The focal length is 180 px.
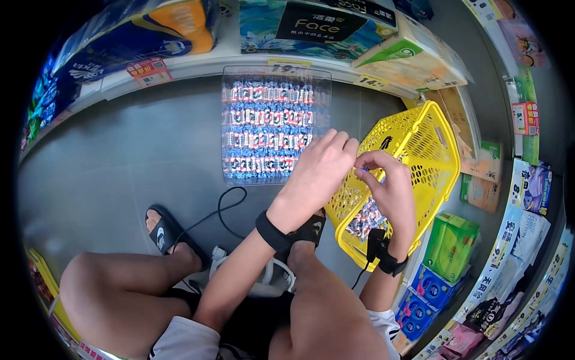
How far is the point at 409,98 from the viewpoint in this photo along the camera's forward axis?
477 millimetres

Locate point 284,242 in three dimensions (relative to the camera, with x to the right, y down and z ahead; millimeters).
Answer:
(-19, 76, 247)

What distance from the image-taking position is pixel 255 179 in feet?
1.65

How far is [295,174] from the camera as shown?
26.4 cm

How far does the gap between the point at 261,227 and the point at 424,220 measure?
52.0 centimetres

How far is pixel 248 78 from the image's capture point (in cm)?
41.9

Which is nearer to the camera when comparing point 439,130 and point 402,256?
point 402,256

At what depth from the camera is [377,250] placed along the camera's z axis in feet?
1.03

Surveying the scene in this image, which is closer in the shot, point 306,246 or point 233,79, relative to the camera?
point 233,79

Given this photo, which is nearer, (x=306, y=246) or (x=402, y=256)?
(x=402, y=256)

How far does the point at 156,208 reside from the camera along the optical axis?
18.37 inches

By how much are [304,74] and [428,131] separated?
0.43 meters

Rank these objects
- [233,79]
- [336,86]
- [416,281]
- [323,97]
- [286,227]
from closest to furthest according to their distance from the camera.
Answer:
[286,227] < [233,79] < [323,97] < [336,86] < [416,281]

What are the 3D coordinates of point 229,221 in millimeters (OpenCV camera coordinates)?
(-216, 108, 547)

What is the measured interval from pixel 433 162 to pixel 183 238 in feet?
2.96

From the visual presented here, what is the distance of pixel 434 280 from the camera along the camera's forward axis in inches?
23.48

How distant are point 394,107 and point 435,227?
1.714ft

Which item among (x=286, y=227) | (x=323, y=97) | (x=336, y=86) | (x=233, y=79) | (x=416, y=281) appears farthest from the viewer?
(x=416, y=281)

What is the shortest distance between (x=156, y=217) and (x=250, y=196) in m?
0.33

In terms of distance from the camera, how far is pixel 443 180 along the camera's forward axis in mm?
489

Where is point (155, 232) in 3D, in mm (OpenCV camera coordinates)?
(-451, 143, 440)

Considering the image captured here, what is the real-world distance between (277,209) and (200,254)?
47.2 centimetres

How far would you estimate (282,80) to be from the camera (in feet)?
1.45
